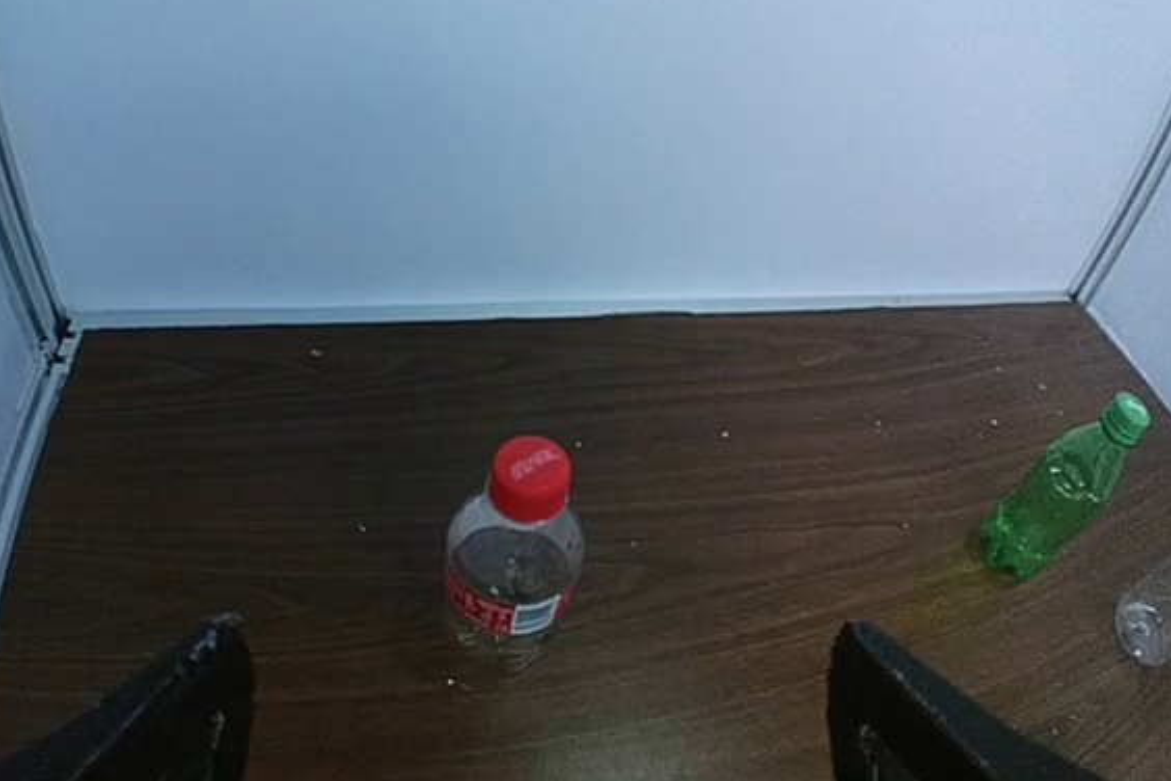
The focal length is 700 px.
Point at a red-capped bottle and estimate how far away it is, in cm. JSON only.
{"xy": [518, 536], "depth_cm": 27.0}
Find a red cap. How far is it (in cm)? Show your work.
Location: (530, 468)
Endpoints: (529, 437), (529, 522)
Size in pixels = 522 − 437 = 85 px
Physical size ≈ 3.3 cm
Distance from the camera = focal length × physical size ÷ size in pixels = 700 × 3.3 ÷ 85 = 27.2 cm
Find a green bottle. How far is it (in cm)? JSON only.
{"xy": [1070, 482], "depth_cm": 35.3}
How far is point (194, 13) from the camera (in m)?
0.389
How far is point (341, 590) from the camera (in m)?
0.366
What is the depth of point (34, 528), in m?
0.352
